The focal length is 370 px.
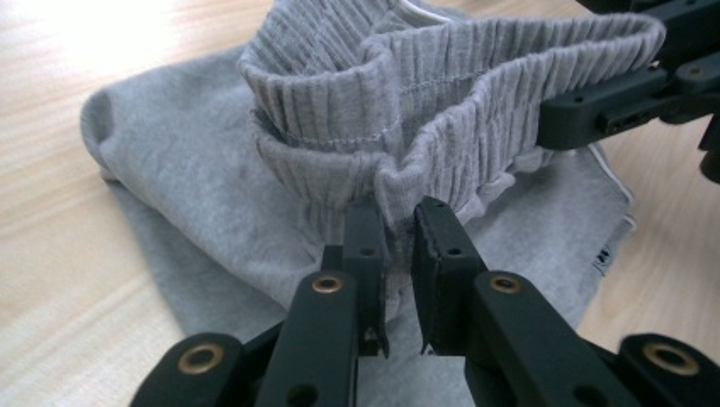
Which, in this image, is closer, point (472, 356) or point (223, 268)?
point (472, 356)

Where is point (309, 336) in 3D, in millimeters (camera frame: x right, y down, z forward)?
(-8, 21, 58)

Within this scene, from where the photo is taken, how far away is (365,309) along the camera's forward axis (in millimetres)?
79

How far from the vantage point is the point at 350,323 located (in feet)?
0.200

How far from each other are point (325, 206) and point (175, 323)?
6.9 centimetres

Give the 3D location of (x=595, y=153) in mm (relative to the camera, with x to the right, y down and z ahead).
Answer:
(149, -32, 233)

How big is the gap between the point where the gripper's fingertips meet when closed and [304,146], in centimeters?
3.7

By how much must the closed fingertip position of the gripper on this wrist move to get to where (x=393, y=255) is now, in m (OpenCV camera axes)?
(0.000, 0.007, -0.009)

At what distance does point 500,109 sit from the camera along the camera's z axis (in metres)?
0.127

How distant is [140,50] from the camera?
193 millimetres

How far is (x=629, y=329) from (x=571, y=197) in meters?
0.076

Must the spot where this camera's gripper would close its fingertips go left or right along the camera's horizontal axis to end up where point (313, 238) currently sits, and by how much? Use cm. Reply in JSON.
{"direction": "left", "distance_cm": 2.7}

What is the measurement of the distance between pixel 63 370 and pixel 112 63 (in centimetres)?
14.4

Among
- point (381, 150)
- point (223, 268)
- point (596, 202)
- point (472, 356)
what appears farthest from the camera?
point (596, 202)

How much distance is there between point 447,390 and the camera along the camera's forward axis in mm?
134

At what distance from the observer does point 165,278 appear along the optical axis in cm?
13.7

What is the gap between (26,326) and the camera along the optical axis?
0.388 ft

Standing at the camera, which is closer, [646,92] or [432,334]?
[432,334]

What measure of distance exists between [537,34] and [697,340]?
18.9cm

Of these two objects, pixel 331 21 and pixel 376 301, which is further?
pixel 331 21

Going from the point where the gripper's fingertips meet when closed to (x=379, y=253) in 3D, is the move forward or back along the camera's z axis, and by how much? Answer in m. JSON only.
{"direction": "back", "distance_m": 0.035}

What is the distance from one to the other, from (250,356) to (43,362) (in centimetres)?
9.8

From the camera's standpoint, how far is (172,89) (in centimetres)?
16.3

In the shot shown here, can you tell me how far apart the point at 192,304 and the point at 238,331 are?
22 millimetres

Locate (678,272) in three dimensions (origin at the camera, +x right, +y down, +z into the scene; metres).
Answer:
(0.192, 0.041, 0.220)

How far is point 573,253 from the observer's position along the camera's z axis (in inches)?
7.82

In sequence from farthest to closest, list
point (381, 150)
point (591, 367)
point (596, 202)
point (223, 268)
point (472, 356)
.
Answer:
point (596, 202) > point (223, 268) > point (381, 150) > point (472, 356) > point (591, 367)
